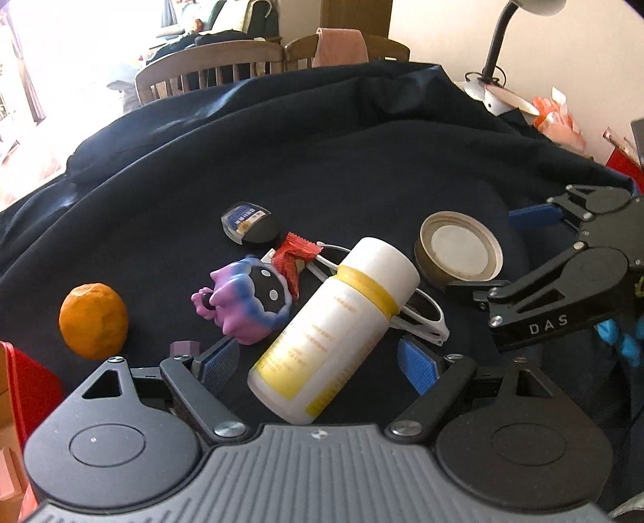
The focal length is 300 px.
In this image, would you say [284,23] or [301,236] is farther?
[284,23]

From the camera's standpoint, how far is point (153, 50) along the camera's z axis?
1.618 meters

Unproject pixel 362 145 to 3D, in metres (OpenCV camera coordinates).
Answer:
(0.052, -0.146, 0.332)

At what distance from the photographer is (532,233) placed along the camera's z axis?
0.269 m

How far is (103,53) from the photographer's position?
7.838 ft

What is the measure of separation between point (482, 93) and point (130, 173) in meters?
0.664

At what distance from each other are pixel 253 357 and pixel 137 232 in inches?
6.38

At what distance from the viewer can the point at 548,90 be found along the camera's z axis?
500mm

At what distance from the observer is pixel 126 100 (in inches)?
65.51

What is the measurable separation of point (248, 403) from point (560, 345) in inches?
10.05

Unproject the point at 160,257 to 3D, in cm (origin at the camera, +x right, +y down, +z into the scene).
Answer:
(-13.6, -1.0, 23.5)

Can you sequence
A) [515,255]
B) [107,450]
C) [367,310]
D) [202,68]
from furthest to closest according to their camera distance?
[202,68]
[515,255]
[367,310]
[107,450]

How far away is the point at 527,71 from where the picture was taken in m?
0.519

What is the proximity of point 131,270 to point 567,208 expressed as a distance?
0.356 meters

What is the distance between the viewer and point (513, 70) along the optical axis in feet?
1.814

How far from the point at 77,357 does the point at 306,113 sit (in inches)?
13.16

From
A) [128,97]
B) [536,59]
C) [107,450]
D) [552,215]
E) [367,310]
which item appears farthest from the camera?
[128,97]

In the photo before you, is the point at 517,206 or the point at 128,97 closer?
the point at 517,206

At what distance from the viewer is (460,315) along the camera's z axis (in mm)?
213

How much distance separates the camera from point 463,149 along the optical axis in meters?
0.328

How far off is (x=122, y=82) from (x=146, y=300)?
227.8cm

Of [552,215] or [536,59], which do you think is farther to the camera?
[536,59]

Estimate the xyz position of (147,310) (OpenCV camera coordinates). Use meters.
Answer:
(-0.132, 0.032, 0.207)
